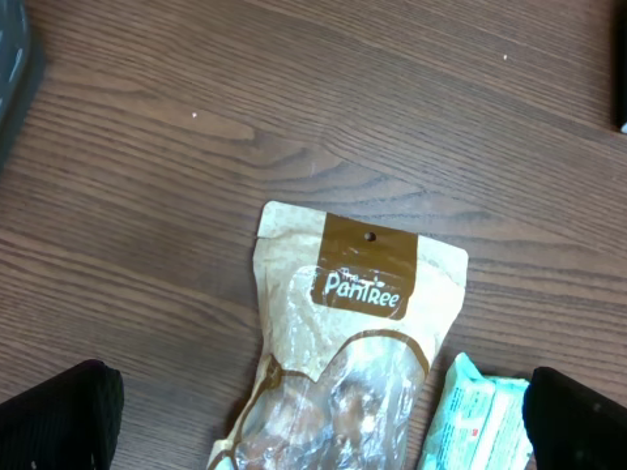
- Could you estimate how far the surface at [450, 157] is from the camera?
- That's 31.9 cm.
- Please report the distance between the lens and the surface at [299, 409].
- Depth: 27.0 cm.
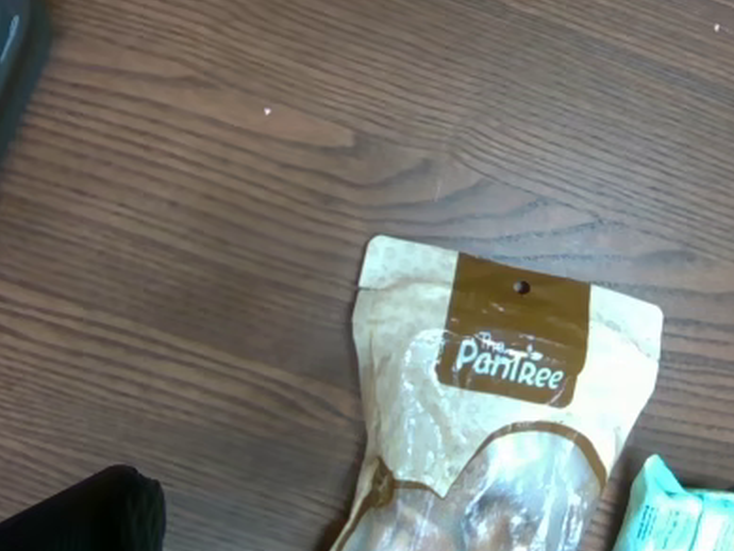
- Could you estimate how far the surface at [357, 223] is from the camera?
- That's 30.8 cm.
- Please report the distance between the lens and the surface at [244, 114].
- Depth: 31.2 cm.
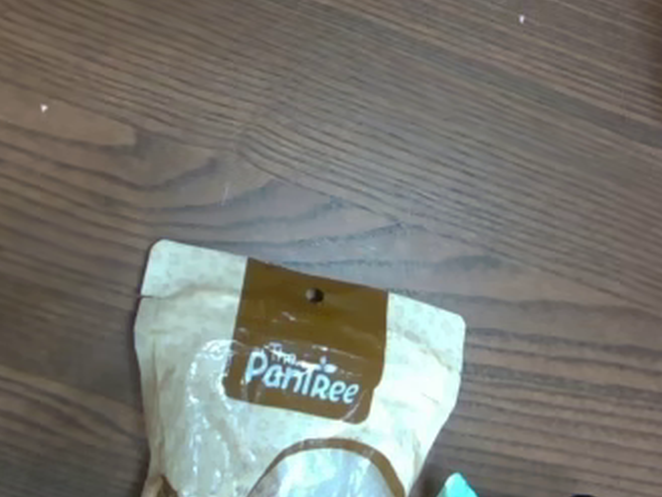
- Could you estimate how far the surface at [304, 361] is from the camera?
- That's 28.3 cm.
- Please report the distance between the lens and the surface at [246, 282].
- Depth: 29.1 cm.
